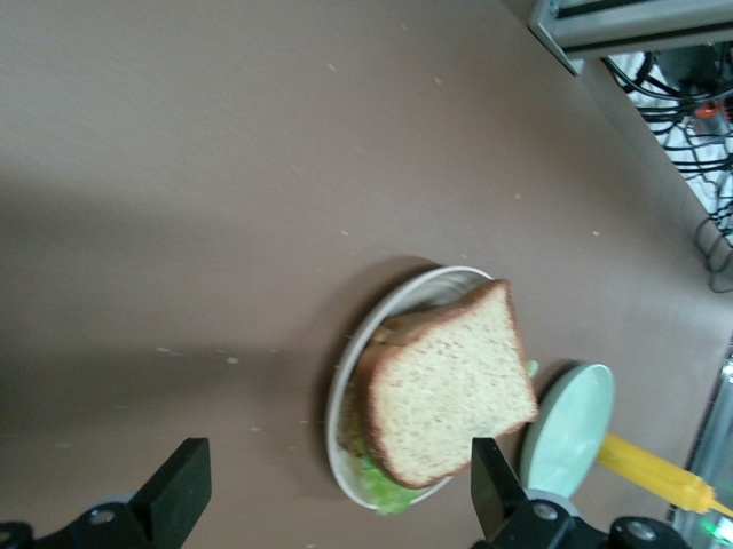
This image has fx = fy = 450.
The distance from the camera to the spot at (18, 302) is 19 centimetres.
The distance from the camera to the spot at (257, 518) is 30 centimetres.
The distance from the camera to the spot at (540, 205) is 42 centimetres.
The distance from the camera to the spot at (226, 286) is 24 centimetres.
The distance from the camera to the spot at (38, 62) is 17 centimetres.
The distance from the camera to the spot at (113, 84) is 19 centimetres.
